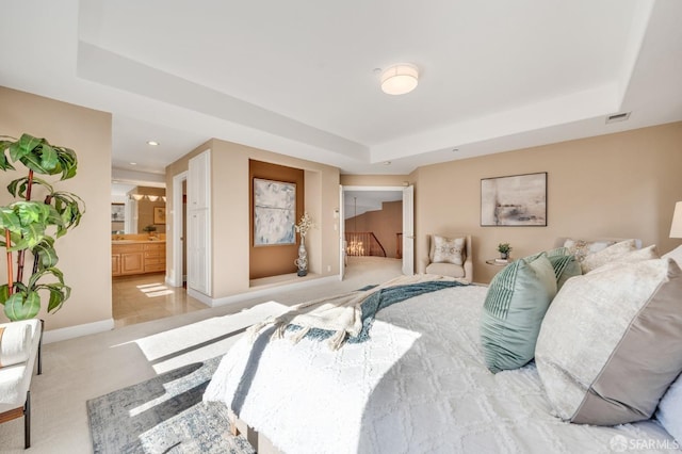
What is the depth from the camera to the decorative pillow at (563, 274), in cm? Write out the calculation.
Opposite edges: (549, 256), (559, 290)
Real span parallel to the image plane: about 17.6 cm
Span in the image = sqrt((559 - 549)^2 + (290 - 256)^2) = 35 px
Focal length: about 280 px
Depth = focal length * real span / span in the image = 280 * 17.6 / 35 = 140.8 cm
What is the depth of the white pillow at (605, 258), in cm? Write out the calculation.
Opposite edges: (581, 266), (635, 241)
Real span parallel to the image plane: about 32.7 cm
Span in the image = sqrt((635 - 581)^2 + (266 - 241)^2) = 60 px
Depth = focal length * real span / span in the image = 280 * 32.7 / 60 = 152.6 cm
